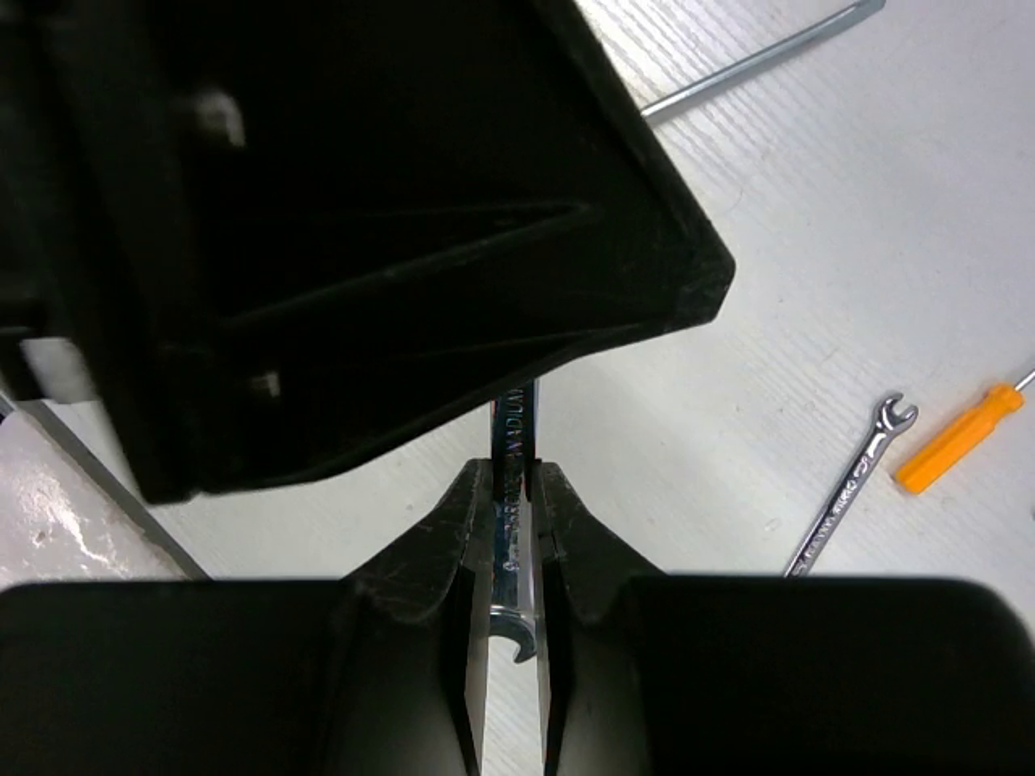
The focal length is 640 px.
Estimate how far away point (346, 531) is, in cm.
29.5
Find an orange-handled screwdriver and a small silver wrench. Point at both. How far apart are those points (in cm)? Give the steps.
Orange-handled screwdriver: at (1005, 400), depth ≈ 22.4 cm
Small silver wrench: at (890, 421), depth ≈ 23.8 cm
Gap in the image plane ≈ 3.4 cm
Depth gap = 23.8 − 22.4 = 1.4 cm
Distance = √(gap in the image plane² + depth gap²) = √(3.4² + 1.4²) = 3.7 cm
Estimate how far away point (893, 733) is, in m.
0.028
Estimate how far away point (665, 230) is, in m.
0.087
